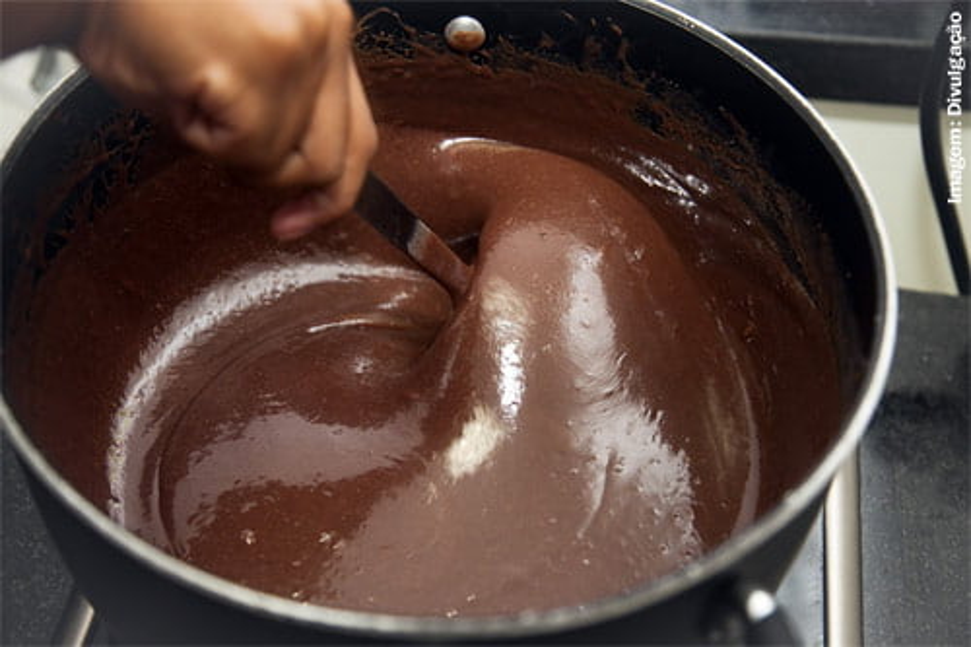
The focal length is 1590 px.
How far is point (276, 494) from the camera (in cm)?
48.2
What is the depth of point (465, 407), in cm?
49.3
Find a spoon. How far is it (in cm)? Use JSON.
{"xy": [410, 236], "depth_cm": 50.2}
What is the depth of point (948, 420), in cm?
54.4
